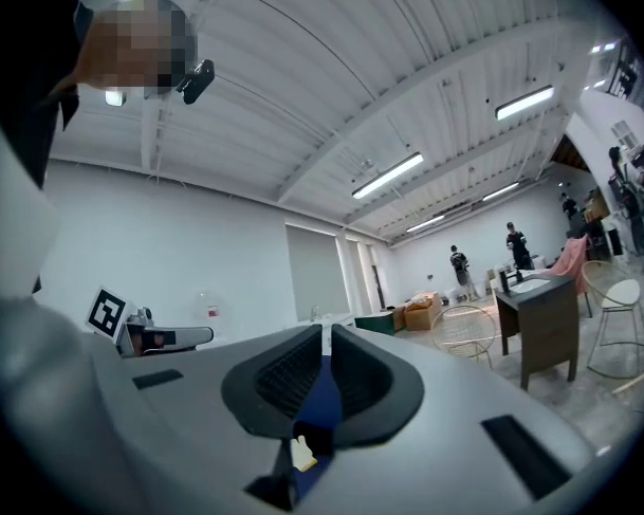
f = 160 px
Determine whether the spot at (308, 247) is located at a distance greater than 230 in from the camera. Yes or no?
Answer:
No.
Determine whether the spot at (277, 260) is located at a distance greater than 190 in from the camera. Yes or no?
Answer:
No.
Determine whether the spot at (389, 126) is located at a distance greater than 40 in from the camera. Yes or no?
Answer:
Yes.
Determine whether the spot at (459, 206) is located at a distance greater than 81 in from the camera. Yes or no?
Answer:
Yes.
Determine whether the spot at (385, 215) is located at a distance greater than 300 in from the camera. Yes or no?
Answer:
No.
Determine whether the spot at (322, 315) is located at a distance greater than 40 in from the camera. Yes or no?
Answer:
Yes.
